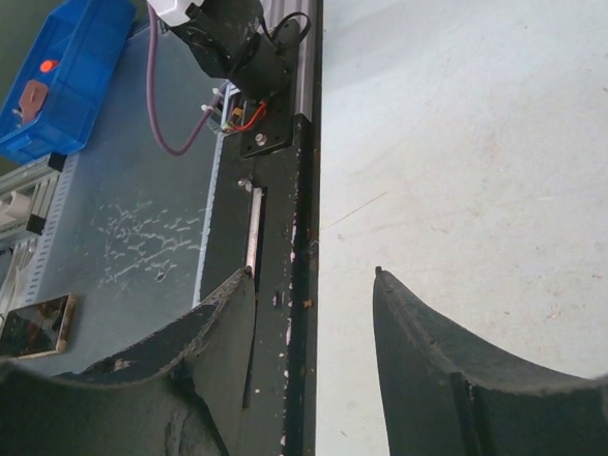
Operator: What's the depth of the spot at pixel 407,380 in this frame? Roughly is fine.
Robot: roughly 9 cm
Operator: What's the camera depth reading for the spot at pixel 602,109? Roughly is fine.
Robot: roughly 33 cm
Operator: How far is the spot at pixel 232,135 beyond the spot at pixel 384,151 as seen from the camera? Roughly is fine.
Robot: roughly 13 cm
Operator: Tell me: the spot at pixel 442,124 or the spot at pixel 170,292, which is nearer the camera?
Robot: the spot at pixel 442,124
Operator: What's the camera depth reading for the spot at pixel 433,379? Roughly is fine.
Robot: roughly 7 cm
